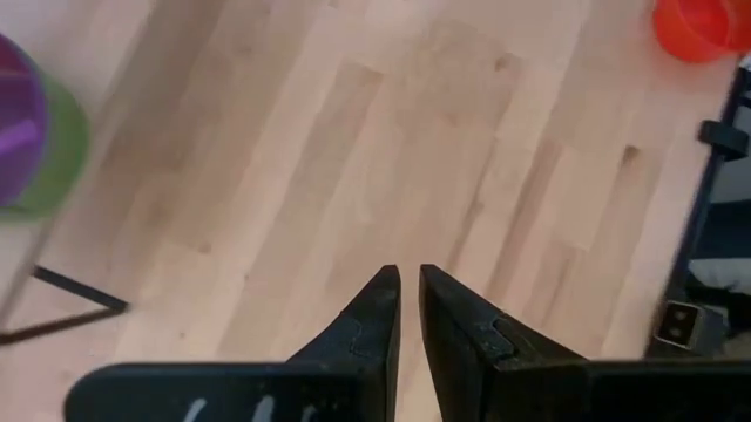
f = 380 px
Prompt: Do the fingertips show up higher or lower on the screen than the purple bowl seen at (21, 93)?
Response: The fingertips are lower in the image.

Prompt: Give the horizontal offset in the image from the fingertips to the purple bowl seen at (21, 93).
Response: Roughly 8 inches to the left.

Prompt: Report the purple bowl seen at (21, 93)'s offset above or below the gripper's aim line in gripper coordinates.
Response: Move the gripper 2 inches up.

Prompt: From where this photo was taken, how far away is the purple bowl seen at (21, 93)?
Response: Depth: 8 inches.

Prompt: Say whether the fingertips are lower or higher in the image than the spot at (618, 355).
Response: The fingertips are higher in the image.

